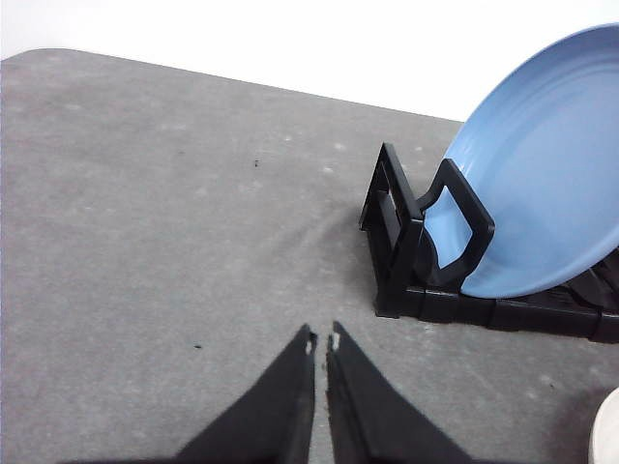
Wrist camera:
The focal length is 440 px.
Input: Looking at this photo, what's the depth of the surface at (147, 430)? Tell me briefly.
Output: It's about 20.8 centimeters away.
Input: Which sits closer to the camera, the surface at (297, 274) or the surface at (29, 294), in this frame? Tell me briefly.
Output: It looks like the surface at (29, 294) is nearer.
Input: What's the distance between the surface at (147, 430) and the surface at (292, 272)? Tell me briefly.
Output: roughly 14.8 centimeters
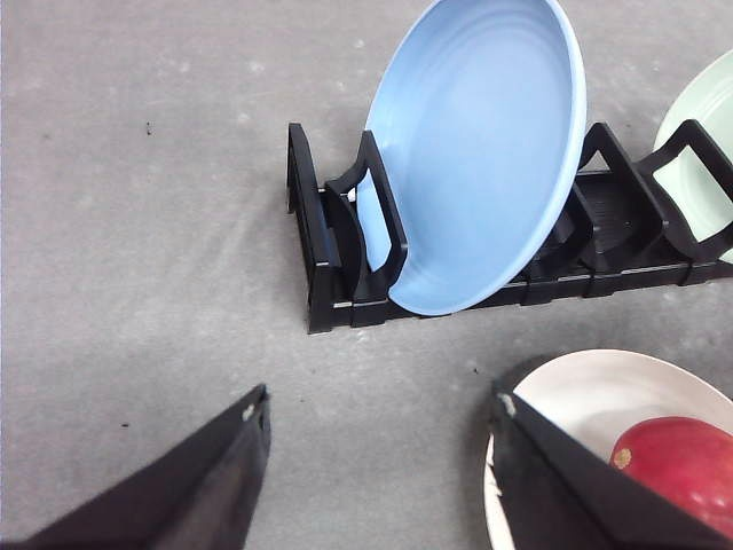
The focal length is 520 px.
Input: Looking at this photo, what's the depth of the surface at (472, 219)? Tell me briefly.
Output: It's about 32.6 centimeters away.
Input: Which sits closer to the camera, the surface at (184, 295) or the surface at (163, 159), in this frame? Tell me briefly.
Output: It looks like the surface at (184, 295) is nearer.
Input: What's the distance between the surface at (184, 295) and the surface at (679, 427)? Tell me briefly.
Output: roughly 31.6 centimeters
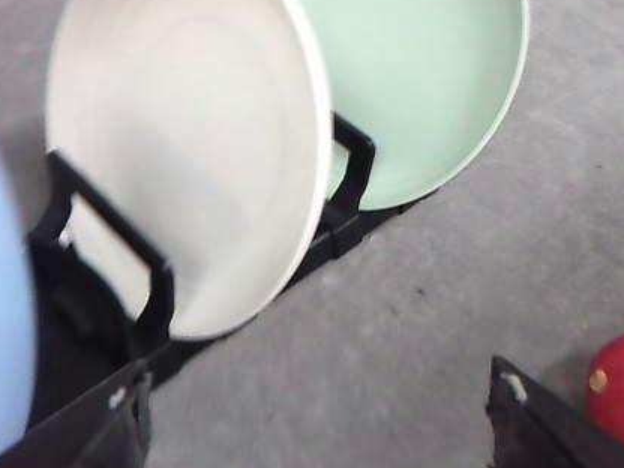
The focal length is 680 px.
Input: Looking at this photo, what's the depth of the surface at (294, 212)? Tell me briefly.
Output: It's about 32.2 centimeters away.
Input: Which sits closer to the camera, the surface at (123, 36) or the surface at (584, 68), in this frame? Tell me briefly.
Output: It looks like the surface at (123, 36) is nearer.
Input: What's the distance between the surface at (489, 156) and the surface at (584, 68)? Tell me briefly.
Output: roughly 17.3 centimeters
